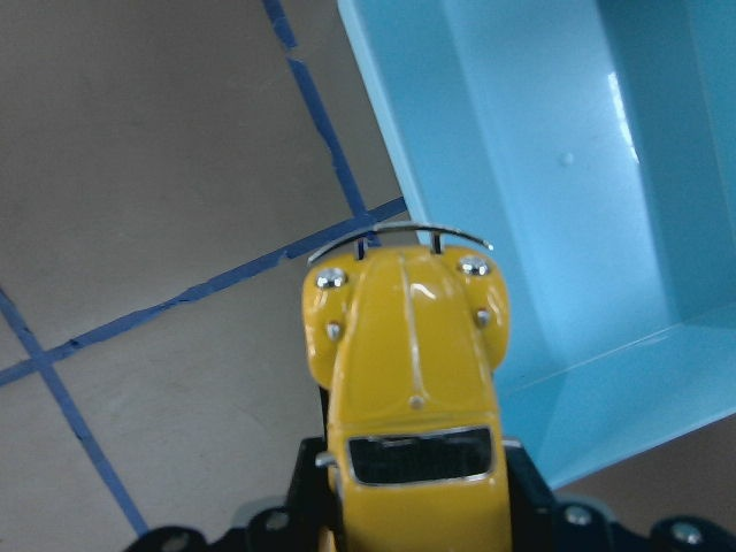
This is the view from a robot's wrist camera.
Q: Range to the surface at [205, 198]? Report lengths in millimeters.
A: Roughly 345 mm.
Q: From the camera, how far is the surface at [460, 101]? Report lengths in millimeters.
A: 346 mm, roughly.
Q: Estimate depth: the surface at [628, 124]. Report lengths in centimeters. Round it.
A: The camera is 36 cm from the surface at [628, 124].
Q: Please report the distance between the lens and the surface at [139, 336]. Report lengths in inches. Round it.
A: I'd estimate 14 in.
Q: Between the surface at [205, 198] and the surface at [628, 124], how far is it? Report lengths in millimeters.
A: Estimated: 288 mm.
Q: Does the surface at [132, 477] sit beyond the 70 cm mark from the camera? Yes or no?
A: no
